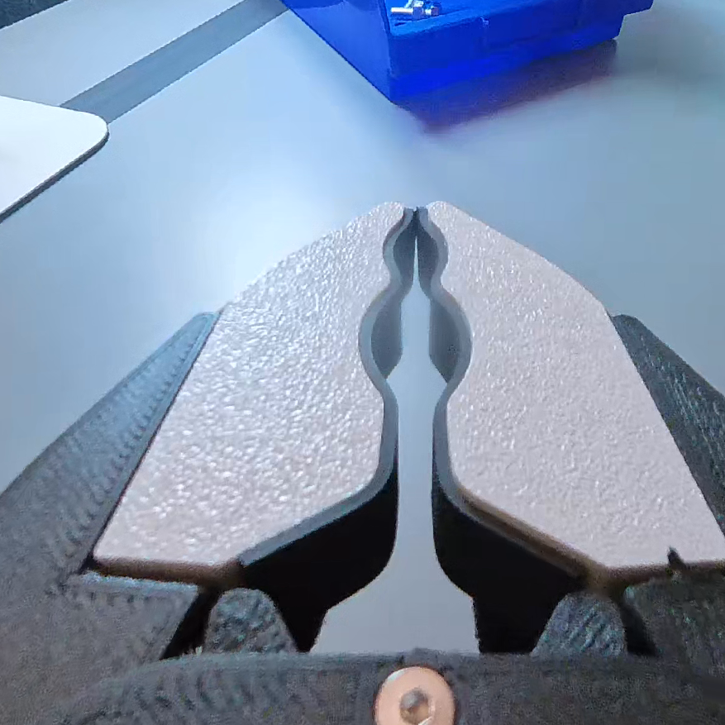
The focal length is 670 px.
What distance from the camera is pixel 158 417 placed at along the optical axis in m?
0.084

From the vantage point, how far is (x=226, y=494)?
0.075 m

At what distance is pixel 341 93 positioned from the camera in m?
0.415

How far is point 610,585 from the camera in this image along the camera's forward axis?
0.065m

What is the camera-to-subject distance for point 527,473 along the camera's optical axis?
0.075m

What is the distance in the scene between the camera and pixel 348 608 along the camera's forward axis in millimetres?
211

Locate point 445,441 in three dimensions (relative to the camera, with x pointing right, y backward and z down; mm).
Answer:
(10, -79, 8)

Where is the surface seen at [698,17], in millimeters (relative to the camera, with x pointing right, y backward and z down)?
(262, -458, -270)

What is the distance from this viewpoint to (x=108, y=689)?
5.8 cm

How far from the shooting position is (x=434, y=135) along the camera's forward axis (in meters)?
0.374

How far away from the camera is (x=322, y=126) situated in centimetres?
38.9

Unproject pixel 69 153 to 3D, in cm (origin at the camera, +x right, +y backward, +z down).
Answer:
(-16.6, -38.1, -12.4)
